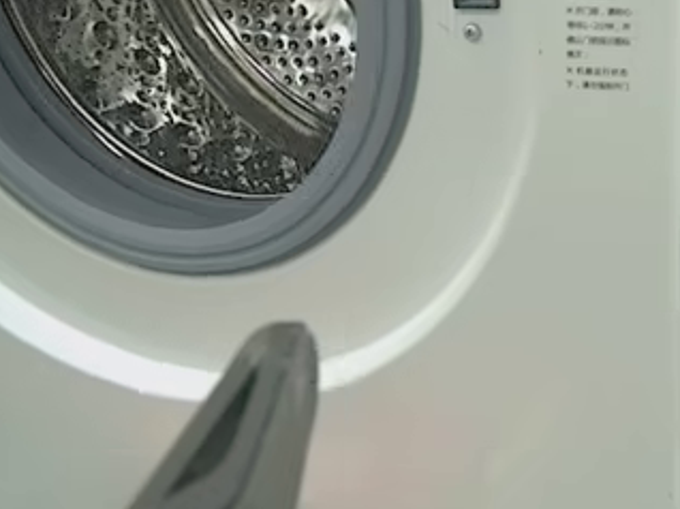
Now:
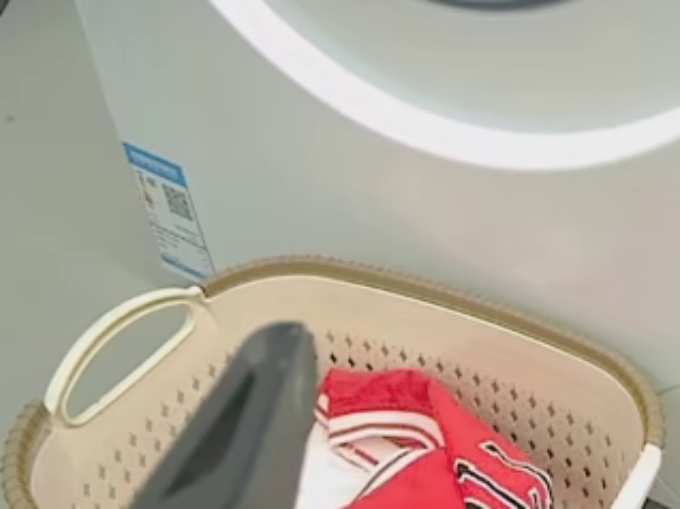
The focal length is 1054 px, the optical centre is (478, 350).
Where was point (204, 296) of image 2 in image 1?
out of view
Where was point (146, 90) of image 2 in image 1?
out of view
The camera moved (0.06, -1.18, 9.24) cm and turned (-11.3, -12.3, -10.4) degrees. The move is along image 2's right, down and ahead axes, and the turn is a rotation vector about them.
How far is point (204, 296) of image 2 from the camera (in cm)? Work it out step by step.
Match in image 1: out of view, so can't triangulate
Estimated depth ≈ 59.3 cm
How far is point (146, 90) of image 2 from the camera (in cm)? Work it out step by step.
Match in image 1: out of view, so can't triangulate
Estimated depth ≈ 68.1 cm
